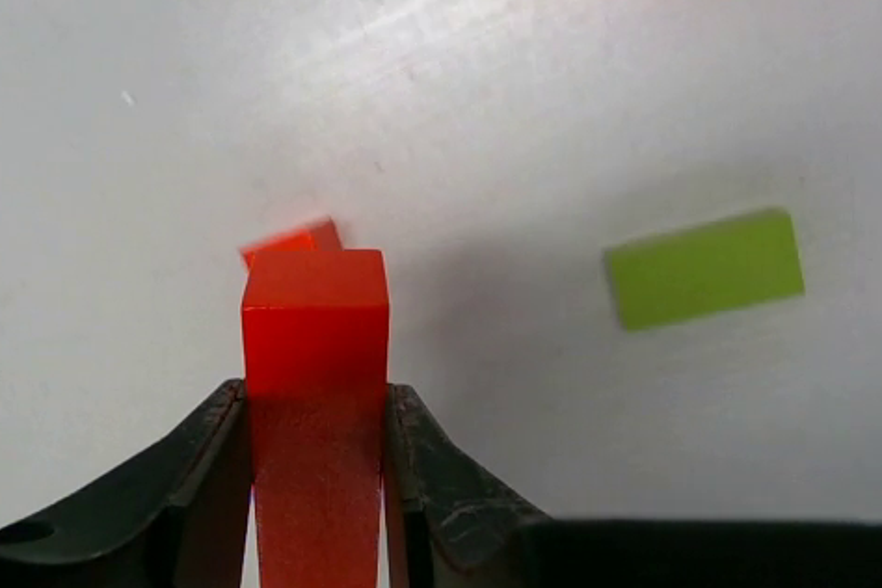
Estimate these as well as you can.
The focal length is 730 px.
<question>Measuring each object's horizontal distance from the right edge of the image, which is farther, the short red block at (315, 306) or the green bar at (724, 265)?</question>
<answer>The short red block</answer>
<question>To move the green bar closer to the middle of the picture, which way would it have to go, right or left?</question>
<answer>Left</answer>
<question>Compared with the short red block at (315, 306), does the green bar need the focus ring turned more toward minimum focus?</question>
<answer>No</answer>
